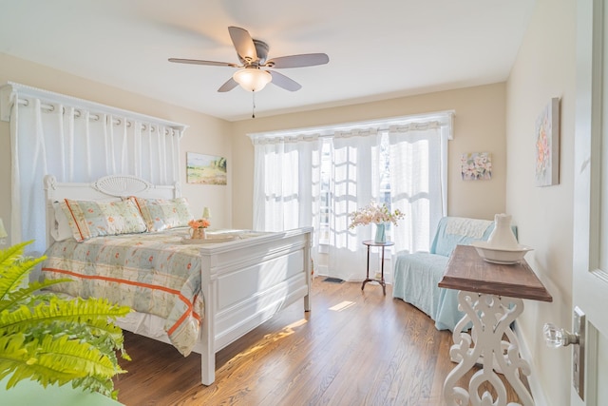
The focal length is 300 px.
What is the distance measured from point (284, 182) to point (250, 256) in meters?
2.54

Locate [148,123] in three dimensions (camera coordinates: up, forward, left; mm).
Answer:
(1010, 3857, 1967)

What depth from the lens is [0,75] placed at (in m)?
2.71

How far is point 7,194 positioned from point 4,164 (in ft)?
0.90

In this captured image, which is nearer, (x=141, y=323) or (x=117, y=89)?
(x=141, y=323)

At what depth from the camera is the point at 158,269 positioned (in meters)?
2.15

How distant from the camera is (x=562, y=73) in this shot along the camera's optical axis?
57.5 inches

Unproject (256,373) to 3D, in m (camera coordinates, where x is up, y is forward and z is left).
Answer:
(-1.15, 2.07, 0.32)

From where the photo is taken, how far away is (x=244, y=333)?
2248 millimetres

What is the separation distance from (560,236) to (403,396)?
1.24 m

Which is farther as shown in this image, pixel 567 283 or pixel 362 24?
pixel 362 24

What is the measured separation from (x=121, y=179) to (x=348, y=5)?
9.93 ft

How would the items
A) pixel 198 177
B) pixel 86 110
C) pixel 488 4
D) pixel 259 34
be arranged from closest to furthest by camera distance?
1. pixel 488 4
2. pixel 259 34
3. pixel 86 110
4. pixel 198 177

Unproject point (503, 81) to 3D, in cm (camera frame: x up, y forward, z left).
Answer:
(133, 334, -219)

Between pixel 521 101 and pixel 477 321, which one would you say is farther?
pixel 521 101

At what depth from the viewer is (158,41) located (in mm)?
2518

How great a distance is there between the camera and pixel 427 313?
9.65 ft

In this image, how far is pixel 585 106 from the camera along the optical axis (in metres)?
0.68

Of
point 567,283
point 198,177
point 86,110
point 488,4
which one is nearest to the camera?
point 567,283

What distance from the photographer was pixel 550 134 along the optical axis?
1.56 metres

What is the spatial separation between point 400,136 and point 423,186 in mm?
708

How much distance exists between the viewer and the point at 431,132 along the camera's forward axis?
12.2 ft

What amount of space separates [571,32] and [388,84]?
2241 mm
